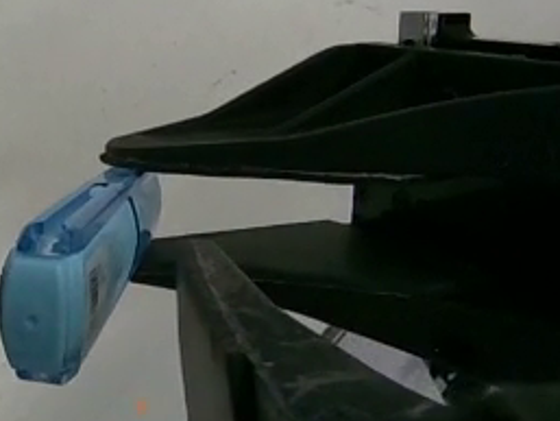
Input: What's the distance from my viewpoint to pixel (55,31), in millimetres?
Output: roughly 409 mm
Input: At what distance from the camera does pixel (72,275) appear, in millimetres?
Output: roughly 131 mm
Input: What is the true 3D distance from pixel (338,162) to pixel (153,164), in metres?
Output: roughly 0.040 m
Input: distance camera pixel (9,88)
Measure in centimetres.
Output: roughly 39.2 cm
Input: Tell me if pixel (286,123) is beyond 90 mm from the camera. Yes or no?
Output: yes
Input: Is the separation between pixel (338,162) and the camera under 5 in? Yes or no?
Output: no
